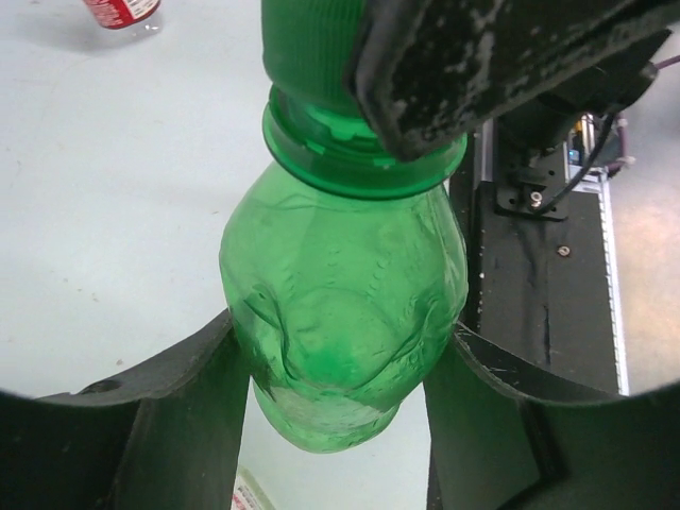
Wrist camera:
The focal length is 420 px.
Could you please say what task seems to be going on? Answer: Gripping a green bottle
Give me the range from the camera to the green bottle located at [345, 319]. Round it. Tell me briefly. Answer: Close to 0.09 m.
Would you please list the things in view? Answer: Green bottle, black gripper, red-labelled container, pale tabletop, black mechanical parts, cable
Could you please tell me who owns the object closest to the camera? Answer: The photo can't show that.
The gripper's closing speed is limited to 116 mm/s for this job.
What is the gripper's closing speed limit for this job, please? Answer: The gripper's closing speed limit is 116 mm/s.
